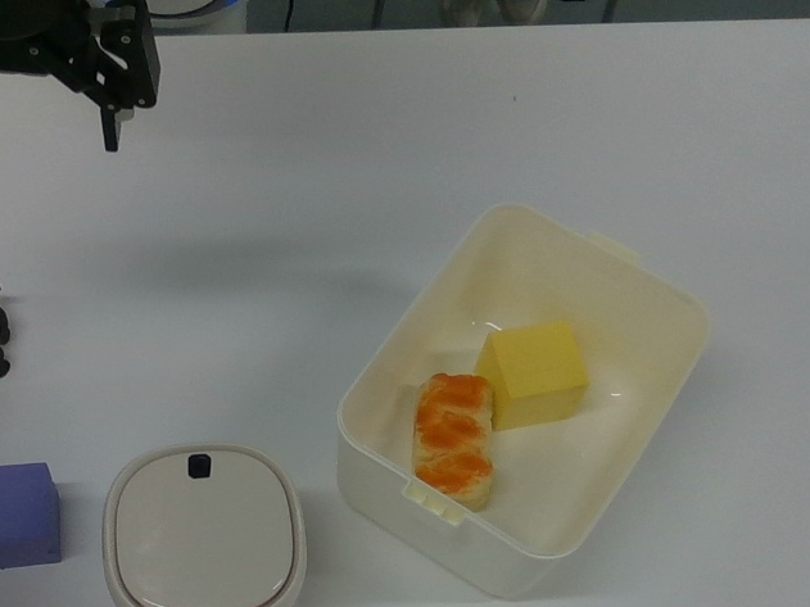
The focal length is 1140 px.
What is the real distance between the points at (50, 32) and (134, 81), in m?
0.052
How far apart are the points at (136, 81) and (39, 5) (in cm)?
8.0
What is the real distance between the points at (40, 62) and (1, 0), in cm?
6.2
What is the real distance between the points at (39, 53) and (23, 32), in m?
0.034
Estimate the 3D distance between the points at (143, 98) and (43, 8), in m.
0.090
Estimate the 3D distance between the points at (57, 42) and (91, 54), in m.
0.032
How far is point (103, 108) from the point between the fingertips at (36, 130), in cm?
6.3
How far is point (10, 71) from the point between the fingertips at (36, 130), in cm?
6.4
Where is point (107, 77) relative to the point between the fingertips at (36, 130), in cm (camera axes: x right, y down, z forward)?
4.8, -1.8, -4.0
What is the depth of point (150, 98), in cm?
64.1
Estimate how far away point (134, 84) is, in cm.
63.1
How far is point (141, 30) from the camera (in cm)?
61.4
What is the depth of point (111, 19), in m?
0.600
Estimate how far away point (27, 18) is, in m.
0.564
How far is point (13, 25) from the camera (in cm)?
56.4
